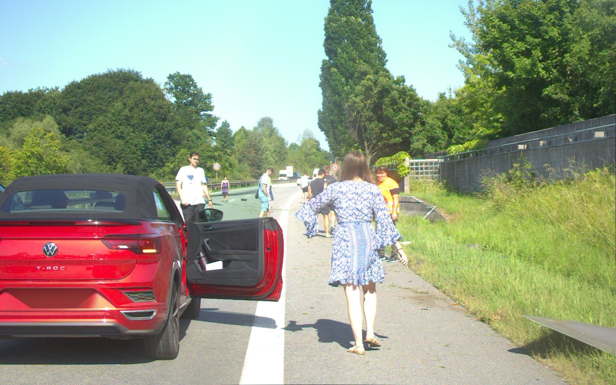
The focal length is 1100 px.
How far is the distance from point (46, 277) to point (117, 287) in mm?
561

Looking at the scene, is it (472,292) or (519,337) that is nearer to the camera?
(519,337)

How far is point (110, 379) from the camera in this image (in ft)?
27.1

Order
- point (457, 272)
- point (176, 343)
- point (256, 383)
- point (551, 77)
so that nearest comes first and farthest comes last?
point (256, 383) < point (176, 343) < point (457, 272) < point (551, 77)

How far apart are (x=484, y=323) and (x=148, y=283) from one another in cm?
442

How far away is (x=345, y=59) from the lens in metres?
65.8

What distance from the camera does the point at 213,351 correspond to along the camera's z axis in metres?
9.51

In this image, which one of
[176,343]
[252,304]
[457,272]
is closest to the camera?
[176,343]

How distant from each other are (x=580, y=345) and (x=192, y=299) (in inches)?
134

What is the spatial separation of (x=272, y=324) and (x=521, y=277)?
444cm

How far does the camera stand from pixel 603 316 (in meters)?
11.6

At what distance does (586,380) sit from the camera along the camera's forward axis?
8.16m

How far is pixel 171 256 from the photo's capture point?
8.80 m

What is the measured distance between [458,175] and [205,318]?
115ft

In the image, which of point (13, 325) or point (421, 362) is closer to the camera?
point (13, 325)

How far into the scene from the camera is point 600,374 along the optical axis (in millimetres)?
8342

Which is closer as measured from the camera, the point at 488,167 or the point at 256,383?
the point at 256,383

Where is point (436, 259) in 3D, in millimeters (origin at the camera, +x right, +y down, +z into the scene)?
(2202, 1179, 18564)

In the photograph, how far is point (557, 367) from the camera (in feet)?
29.1

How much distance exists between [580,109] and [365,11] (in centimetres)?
3464

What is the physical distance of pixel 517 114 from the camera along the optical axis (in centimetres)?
3681

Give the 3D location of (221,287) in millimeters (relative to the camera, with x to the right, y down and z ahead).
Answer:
(-837, 978, 10878)

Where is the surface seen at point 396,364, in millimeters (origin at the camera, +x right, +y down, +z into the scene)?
(743, 1433, 9009)
